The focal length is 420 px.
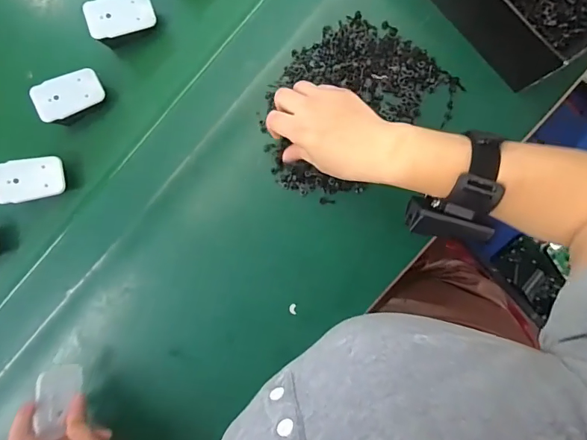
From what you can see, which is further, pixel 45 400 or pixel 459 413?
pixel 45 400

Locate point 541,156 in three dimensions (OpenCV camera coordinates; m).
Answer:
(0.188, -0.050, 0.332)

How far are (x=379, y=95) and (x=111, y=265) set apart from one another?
336mm

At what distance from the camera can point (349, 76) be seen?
17.01 inches

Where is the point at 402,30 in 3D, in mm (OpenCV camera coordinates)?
(111, -196, 431)

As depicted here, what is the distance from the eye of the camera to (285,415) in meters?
0.293

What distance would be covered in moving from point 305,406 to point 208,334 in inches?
8.51

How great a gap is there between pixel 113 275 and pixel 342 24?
36.2 centimetres

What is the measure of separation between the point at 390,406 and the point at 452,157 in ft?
0.609

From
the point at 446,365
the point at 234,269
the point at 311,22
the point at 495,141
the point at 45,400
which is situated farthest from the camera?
the point at 234,269

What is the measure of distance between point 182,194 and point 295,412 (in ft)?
0.854

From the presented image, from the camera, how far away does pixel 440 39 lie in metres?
0.431

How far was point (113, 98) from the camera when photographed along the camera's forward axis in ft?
1.490

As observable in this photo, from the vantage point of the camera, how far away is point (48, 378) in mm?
392

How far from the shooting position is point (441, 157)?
33.0 cm

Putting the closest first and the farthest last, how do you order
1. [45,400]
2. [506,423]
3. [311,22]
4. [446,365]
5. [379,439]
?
[506,423] → [379,439] → [446,365] → [45,400] → [311,22]

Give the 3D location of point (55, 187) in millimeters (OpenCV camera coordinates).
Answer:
(-256, -35, 438)

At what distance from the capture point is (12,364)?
0.453 meters

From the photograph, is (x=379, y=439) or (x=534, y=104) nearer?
(x=379, y=439)

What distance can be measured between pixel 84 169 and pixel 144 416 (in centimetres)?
27.7

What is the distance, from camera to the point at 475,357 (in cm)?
25.8

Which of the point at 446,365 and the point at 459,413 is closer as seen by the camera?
the point at 459,413

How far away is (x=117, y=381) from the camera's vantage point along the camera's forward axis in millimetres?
451
